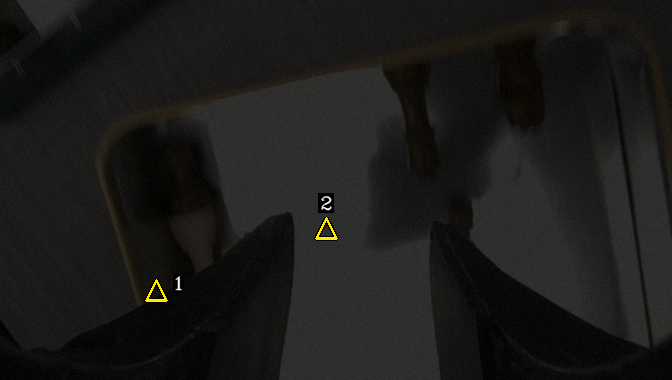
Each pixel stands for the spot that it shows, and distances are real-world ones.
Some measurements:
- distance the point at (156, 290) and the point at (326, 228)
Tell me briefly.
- 7.2 cm
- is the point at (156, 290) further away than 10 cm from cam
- Yep
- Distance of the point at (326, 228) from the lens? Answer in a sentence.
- The point at (326, 228) sits about 25.5 cm away.
